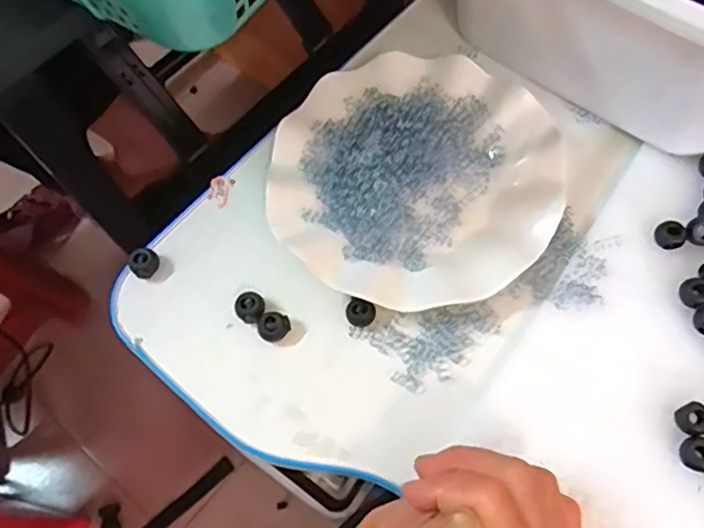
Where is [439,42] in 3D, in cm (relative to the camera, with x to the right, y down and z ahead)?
(7.1, -18.0, 50.0)

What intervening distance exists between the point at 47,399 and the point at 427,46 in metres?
0.886

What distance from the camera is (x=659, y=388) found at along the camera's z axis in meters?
0.334

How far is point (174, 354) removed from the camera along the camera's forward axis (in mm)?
381

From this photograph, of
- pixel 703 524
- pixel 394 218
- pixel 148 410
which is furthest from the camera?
pixel 148 410

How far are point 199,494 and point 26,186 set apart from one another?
646mm

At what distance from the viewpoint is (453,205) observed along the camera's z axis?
15.78 inches

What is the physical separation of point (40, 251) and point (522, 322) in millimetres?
1031

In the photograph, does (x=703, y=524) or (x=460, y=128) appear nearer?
(x=703, y=524)

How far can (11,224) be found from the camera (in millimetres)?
1190

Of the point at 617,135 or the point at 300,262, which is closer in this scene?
the point at 300,262

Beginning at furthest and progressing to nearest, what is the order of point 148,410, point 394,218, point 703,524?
point 148,410
point 394,218
point 703,524

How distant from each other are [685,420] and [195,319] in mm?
288

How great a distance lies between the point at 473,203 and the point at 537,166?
4.7 cm

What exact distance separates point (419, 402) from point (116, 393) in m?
0.877

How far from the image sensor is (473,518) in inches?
10.26

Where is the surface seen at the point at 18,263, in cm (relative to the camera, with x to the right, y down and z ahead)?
(-59.1, -0.1, 113.3)

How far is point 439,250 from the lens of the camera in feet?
1.271

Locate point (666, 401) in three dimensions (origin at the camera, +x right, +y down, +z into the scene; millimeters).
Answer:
(172, 75, 331)

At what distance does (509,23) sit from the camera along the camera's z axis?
416mm

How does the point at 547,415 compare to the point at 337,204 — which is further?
the point at 337,204

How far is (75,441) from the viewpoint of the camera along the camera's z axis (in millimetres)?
1072

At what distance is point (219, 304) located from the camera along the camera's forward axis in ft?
1.274
